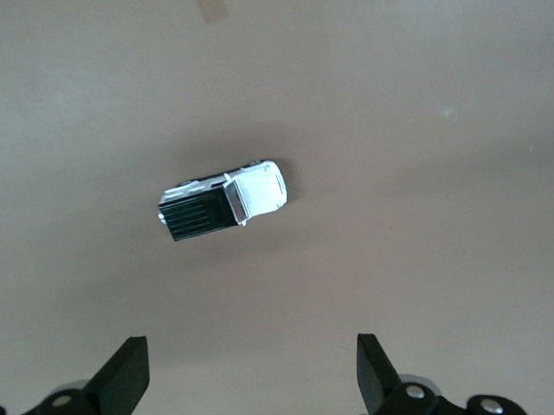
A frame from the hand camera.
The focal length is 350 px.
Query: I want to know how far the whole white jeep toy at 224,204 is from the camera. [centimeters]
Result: The whole white jeep toy at 224,204 sits about 34.2 cm away.
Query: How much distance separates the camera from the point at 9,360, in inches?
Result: The depth is 20.0 in.
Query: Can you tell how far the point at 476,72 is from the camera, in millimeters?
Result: Roughly 322 mm.
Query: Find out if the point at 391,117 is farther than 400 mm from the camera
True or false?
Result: false
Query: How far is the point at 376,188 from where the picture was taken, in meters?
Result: Roughly 0.372 m from the viewpoint.
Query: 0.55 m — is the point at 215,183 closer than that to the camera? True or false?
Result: true
